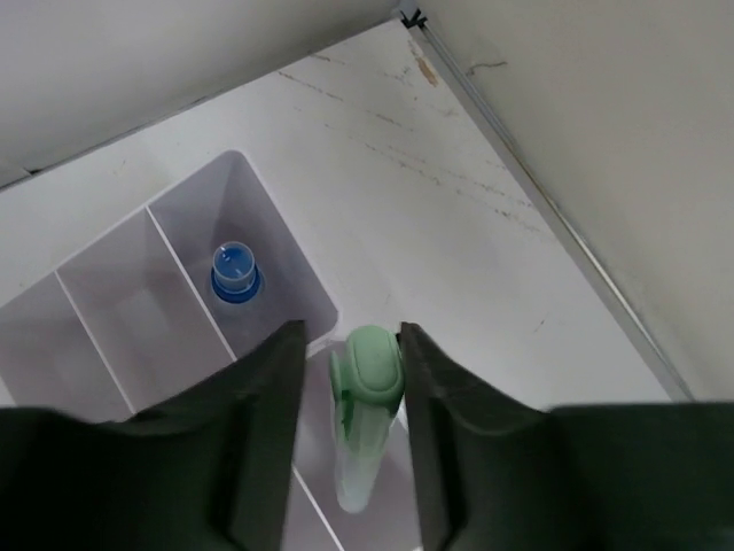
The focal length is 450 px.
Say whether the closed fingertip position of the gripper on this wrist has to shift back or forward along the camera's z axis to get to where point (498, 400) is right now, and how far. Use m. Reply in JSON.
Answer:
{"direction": "back", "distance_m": 0.067}

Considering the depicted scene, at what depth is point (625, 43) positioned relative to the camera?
0.29 metres

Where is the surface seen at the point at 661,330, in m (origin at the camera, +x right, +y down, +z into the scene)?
(0.261, 0.043, 0.399)

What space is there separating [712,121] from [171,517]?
1.146 ft

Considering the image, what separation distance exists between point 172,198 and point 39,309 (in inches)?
3.99

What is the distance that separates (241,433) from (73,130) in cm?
34.6

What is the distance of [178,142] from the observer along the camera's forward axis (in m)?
0.33

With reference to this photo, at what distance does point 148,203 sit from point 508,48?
0.32m

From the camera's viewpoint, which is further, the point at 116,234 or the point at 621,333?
the point at 621,333

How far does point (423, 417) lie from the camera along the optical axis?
3.48 inches

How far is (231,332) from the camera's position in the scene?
30.1 cm

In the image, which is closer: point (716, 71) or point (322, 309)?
point (322, 309)

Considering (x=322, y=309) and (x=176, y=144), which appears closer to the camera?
(x=322, y=309)

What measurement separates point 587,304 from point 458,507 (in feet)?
1.21

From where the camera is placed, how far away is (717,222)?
30.8 centimetres

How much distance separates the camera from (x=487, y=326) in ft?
1.18

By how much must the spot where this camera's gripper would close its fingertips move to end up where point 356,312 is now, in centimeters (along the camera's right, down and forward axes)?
(-0.5, 0.7, 18.4)

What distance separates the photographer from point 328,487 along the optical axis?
299 millimetres

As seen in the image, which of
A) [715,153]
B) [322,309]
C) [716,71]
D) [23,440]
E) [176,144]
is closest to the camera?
[23,440]

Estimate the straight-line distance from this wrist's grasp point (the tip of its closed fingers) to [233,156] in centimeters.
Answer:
10.6

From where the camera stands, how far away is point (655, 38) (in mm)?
278

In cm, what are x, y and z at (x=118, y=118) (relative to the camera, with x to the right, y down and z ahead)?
(-19.2, -12.5, 34.0)

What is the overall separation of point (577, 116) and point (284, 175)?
23.6 centimetres

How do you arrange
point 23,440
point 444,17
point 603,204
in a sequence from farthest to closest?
point 444,17 > point 603,204 > point 23,440

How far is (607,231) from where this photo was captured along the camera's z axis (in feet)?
1.29

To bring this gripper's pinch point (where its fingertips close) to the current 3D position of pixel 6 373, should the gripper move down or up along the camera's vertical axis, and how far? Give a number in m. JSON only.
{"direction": "down", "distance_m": 0.029}

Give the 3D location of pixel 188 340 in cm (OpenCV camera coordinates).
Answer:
(-12.1, 3.9, 29.7)
